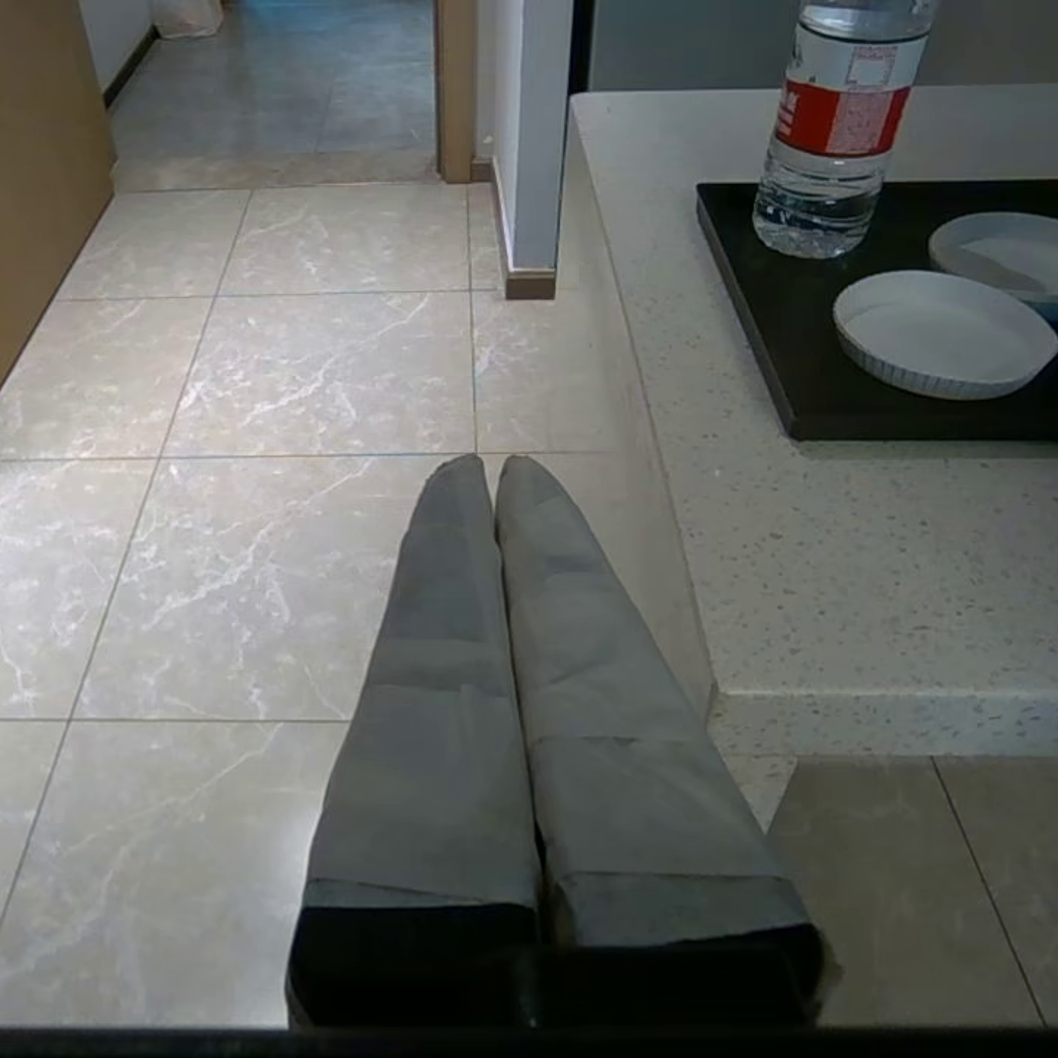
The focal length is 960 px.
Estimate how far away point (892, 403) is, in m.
0.462
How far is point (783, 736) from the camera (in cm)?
35.8
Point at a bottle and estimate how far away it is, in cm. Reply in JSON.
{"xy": [842, 171], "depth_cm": 52.3}
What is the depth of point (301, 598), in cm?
159.5
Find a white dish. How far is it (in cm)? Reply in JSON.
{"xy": [947, 340], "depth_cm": 48.2}
